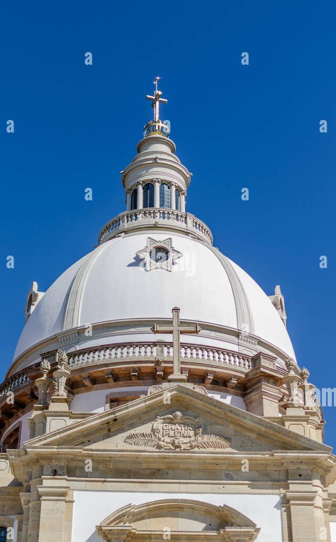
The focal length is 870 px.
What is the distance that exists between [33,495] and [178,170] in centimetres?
3035

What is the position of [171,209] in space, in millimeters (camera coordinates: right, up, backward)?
(210, 3301, -46475)

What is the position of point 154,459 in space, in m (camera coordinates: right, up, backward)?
(-0.41, -5.56, -25.39)

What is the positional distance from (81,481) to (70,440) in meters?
1.24

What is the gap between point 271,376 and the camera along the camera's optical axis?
35.5m

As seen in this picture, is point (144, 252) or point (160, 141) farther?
point (160, 141)

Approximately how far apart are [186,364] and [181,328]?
622cm

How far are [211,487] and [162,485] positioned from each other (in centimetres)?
144

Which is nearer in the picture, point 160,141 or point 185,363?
point 185,363

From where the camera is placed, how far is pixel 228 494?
25275 millimetres

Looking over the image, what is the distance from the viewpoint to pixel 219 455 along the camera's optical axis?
83.3 ft

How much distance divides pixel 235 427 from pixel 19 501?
292 inches

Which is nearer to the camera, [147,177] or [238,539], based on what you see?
[238,539]

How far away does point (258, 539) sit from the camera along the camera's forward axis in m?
24.6

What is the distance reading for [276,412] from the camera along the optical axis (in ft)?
114

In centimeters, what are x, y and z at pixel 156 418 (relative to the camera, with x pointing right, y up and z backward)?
(-36, -447, -2620)

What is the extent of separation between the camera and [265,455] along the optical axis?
2555 cm

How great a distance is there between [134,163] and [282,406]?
2227 cm

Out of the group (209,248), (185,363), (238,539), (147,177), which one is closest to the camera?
(238,539)

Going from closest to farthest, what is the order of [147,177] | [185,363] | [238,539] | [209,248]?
1. [238,539]
2. [185,363]
3. [209,248]
4. [147,177]

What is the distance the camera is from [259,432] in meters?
25.9

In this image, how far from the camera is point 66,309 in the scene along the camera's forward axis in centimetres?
3897

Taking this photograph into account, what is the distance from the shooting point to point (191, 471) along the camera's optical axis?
83.7ft
